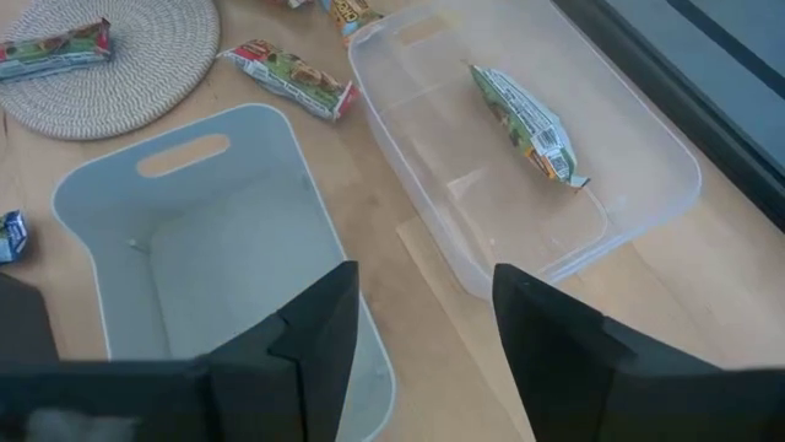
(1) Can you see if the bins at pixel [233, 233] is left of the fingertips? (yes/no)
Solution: Yes.
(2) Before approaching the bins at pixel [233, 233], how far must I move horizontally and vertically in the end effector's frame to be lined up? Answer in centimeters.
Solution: left 12.6, then down 5.5
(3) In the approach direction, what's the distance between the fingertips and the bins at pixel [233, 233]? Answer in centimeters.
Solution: 17.2
